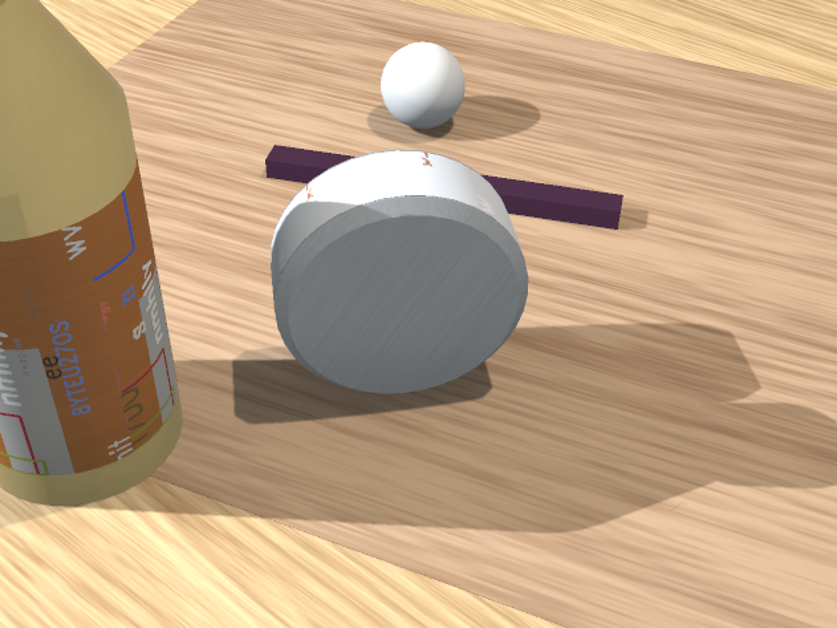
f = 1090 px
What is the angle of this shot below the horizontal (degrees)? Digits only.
41
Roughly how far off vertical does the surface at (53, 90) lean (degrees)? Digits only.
30
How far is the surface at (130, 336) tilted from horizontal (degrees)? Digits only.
90
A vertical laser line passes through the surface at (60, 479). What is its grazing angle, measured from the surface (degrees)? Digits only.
1
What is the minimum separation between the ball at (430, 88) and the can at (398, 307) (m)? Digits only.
0.130
